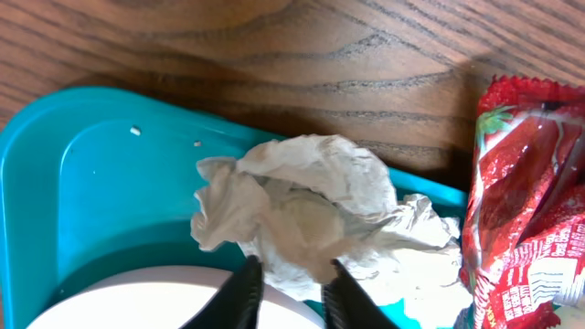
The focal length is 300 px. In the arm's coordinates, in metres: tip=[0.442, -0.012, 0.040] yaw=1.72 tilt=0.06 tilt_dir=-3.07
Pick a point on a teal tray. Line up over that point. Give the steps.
Teal tray: pixel (101, 183)
Where the gripper would land: (291, 202)
Offset right in the image ~ -0.085 m
Offset up in the image ~ 0.010 m
Image right, in the arm's axes = (cos(yaw), sin(yaw)) = (cos(1.72), sin(1.72)) = (-0.149, 0.989)
Image up, in the arm's axes = (-sin(yaw), cos(yaw)) = (-0.989, -0.149)
Move = offset right * image right + offset up * image up = -0.085 * (-0.149, 0.989) + 0.010 * (-0.989, -0.149) = (0.003, -0.086) m
New position = tip + move = (0.442, -0.012) + (0.003, -0.086) = (0.445, -0.098) m
Length of the move = sqrt(0.003**2 + (-0.086)**2) = 0.086 m
Already lined up (within 0.02 m)? 0.086 >= 0.02, so no
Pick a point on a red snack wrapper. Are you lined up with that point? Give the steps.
Red snack wrapper: pixel (523, 272)
Where the gripper would land: (291, 202)
Offset right in the image ~ 0.100 m
Offset up in the image ~ -0.021 m
Image right, in the arm's axes = (cos(yaw), sin(yaw)) = (cos(1.72), sin(1.72)) = (-0.149, 0.989)
Image up, in the arm's axes = (-sin(yaw), cos(yaw)) = (-0.989, -0.149)
Move = offset right * image right + offset up * image up = 0.100 * (-0.149, 0.989) + (-0.021) * (-0.989, -0.149) = (0.006, 0.102) m
New position = tip + move = (0.442, -0.012) + (0.006, 0.102) = (0.448, 0.090) m
Length of the move = sqrt(0.006**2 + 0.102**2) = 0.102 m
Lined up (within 0.02 m)? 0.102 >= 0.02, so no
